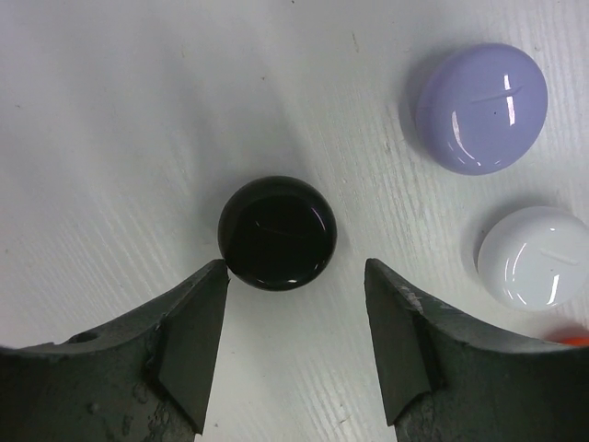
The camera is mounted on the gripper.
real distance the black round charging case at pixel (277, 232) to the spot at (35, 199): 4.2 inches
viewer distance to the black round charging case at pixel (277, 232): 5.3 inches
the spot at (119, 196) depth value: 6.0 inches
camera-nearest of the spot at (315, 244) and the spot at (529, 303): the spot at (315, 244)
